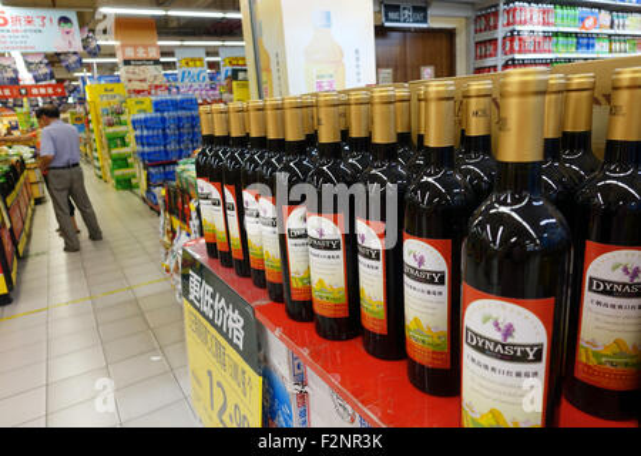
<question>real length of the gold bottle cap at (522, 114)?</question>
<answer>6.2 cm.</answer>
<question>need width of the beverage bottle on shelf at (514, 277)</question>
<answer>7.3 cm.</answer>
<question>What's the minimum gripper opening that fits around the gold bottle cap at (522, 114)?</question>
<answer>2.9 cm.</answer>
